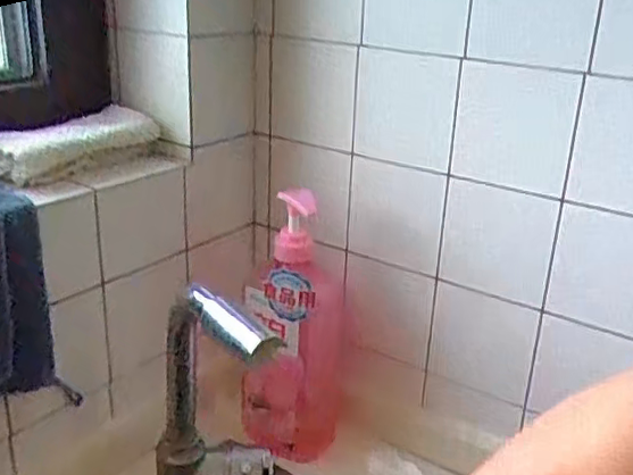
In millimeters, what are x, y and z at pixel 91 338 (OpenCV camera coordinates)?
(-197, 88, 608)

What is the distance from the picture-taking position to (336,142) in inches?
27.94

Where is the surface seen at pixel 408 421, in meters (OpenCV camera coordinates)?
(0.090, 0.179, 0.677)

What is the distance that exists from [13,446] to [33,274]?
143 mm

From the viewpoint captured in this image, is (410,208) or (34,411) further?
(410,208)

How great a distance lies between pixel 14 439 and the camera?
55.8cm

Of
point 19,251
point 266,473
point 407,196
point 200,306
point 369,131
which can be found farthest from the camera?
point 369,131

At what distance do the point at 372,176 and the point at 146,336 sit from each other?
255 millimetres

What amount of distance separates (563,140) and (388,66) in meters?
0.185

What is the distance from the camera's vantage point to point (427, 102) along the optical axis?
2.095 ft

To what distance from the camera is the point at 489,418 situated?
626mm

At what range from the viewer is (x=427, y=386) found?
0.665 meters

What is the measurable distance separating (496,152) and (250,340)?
395 millimetres

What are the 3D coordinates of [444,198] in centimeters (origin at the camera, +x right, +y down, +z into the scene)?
(11.3, -3.4, 60.7)

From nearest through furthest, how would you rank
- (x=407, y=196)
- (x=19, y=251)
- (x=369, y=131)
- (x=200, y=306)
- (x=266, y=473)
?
(x=200, y=306)
(x=19, y=251)
(x=266, y=473)
(x=407, y=196)
(x=369, y=131)

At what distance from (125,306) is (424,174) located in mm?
288

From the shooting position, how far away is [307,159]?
672mm

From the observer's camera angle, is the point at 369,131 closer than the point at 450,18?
No

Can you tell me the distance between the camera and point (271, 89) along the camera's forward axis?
692 millimetres

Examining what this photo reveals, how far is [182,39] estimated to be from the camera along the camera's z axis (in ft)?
1.972

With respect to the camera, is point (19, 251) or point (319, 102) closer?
point (19, 251)

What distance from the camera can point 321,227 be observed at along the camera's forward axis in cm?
67.5

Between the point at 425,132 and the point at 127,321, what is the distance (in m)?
0.335
